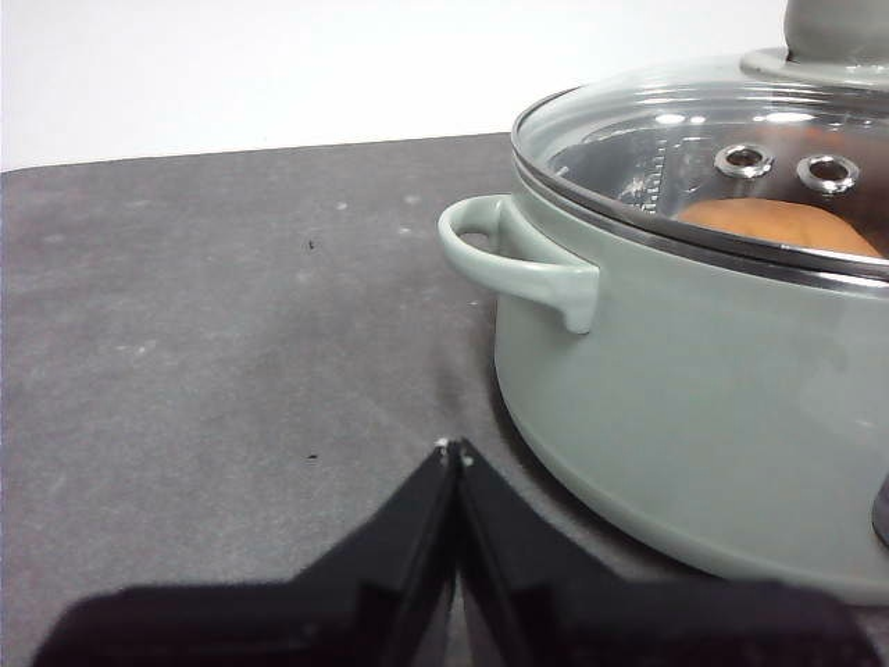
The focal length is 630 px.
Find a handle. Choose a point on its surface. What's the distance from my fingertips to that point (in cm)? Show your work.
Where the fingertips would meet: at (454, 461), depth ≈ 13.3 cm
Handle: at (521, 259), depth ≈ 23.0 cm
Ahead = object depth - fingertip depth = 23.0 - 13.3 = 9.7 cm
Right of the fingertips ≈ 2.4 cm
Down from the fingertips ≈ -5.4 cm
Total distance = √(ahead² + right² + down²) = √(9.7² + 2.4² + (-5.4)²) = 11.4 cm
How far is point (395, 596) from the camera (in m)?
0.072
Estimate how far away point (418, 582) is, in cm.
8.4
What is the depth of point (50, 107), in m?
0.659
